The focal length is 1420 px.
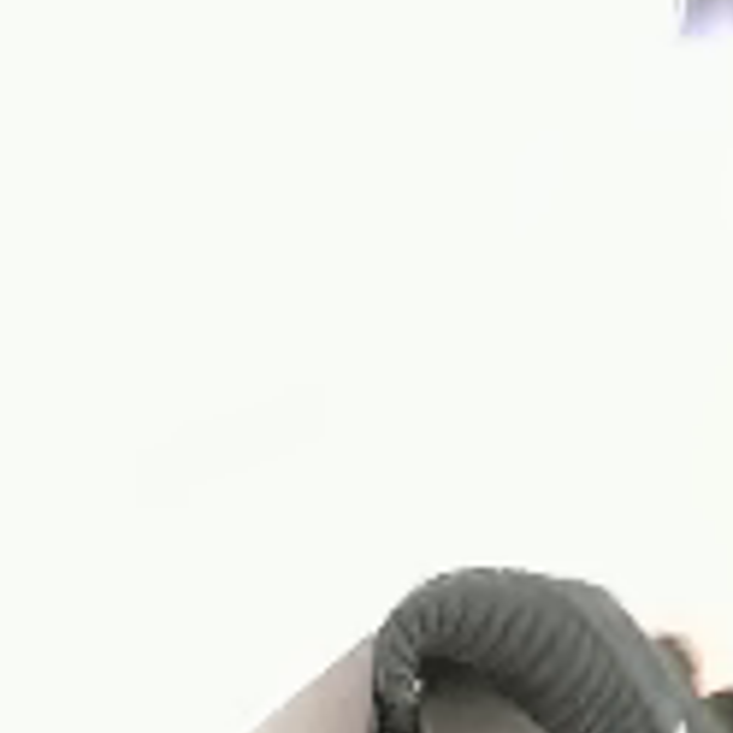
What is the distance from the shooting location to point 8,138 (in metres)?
0.642

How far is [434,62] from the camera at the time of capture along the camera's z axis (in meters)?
0.675

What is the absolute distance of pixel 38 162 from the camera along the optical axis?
2.117 feet

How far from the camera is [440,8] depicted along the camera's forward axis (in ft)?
2.206

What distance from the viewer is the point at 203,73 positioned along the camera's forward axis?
66.6cm

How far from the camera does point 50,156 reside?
2.120 feet

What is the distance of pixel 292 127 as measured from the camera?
679mm
